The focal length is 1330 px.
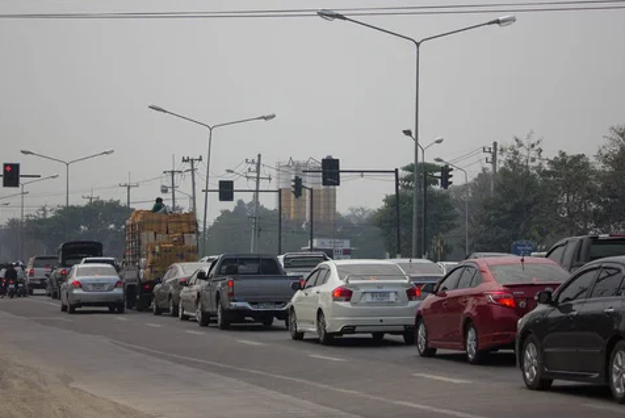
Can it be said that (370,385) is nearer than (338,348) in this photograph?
Yes

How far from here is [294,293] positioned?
102 feet

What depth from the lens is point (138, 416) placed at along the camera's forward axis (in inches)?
546

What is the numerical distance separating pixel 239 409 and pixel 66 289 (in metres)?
32.2

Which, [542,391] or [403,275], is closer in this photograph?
[542,391]

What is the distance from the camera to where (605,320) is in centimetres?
1456

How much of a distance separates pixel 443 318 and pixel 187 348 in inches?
252

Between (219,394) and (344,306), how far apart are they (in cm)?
906

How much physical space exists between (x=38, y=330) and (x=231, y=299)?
5.09 m

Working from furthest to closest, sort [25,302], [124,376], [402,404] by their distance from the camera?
1. [25,302]
2. [124,376]
3. [402,404]

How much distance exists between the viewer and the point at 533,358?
16427 millimetres

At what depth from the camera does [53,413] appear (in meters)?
14.0

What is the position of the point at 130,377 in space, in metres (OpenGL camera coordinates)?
(-2.65, -2.46, -19.37)

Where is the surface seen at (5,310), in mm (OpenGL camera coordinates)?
(-11236, -3729, -48602)

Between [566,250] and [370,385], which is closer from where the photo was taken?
[370,385]

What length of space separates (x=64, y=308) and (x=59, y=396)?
32.0 metres

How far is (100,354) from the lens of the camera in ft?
80.7

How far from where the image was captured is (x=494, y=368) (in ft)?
65.5

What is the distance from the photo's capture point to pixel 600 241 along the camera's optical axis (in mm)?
24296

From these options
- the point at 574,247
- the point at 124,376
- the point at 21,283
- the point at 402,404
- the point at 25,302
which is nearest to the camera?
the point at 402,404

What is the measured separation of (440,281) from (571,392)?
20.5 ft

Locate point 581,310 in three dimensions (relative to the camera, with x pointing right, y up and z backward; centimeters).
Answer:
(308, -117, -1526)

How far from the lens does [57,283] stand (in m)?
64.3
